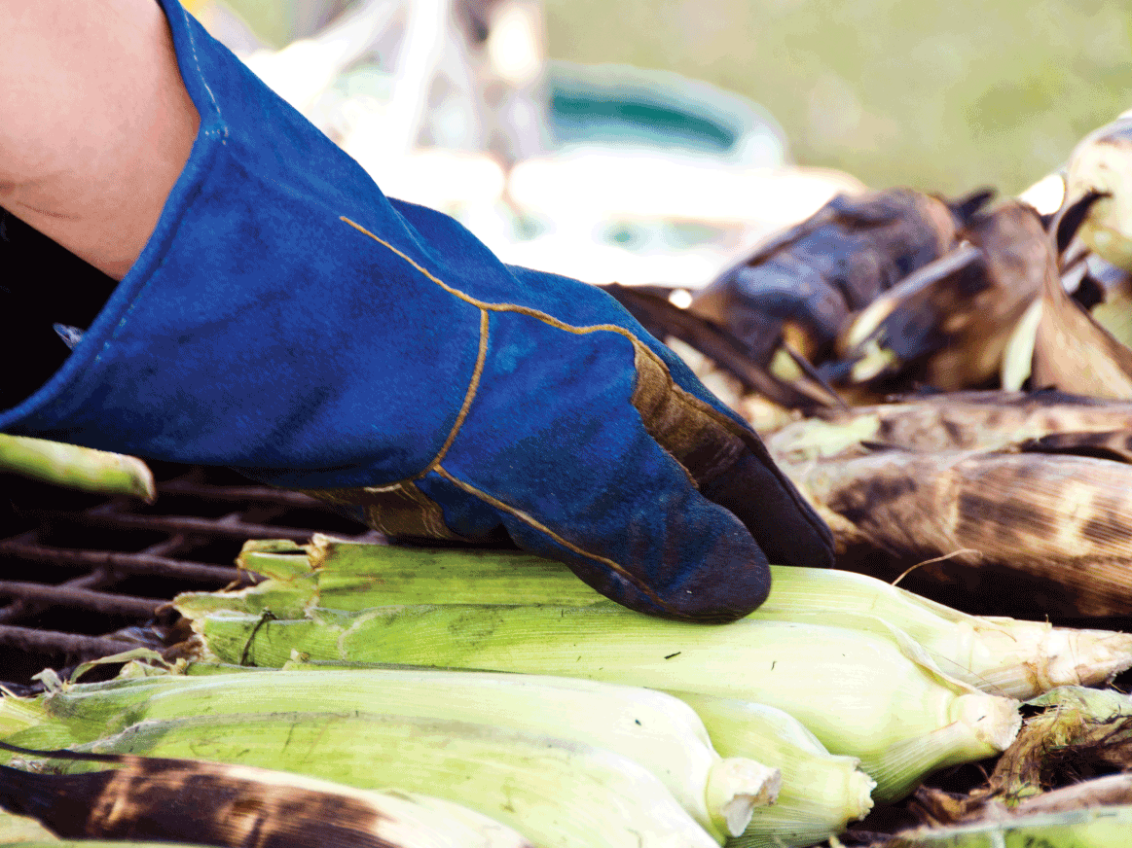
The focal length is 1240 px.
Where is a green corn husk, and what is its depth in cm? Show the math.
Position in the image: (787, 600)
Endpoints: (189, 600), (1131, 652)
Apparent size = √((1131 − 189)² + (652 − 600)²) = 943 px
True size ≈ 29.6 cm
Distance = focal length × true size / apparent size = 1240 × 29.6 / 943 = 38.9 cm
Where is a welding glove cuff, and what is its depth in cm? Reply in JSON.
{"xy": [364, 365], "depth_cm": 32.7}
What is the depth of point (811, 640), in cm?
35.6
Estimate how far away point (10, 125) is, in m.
0.293
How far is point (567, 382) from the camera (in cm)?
35.1
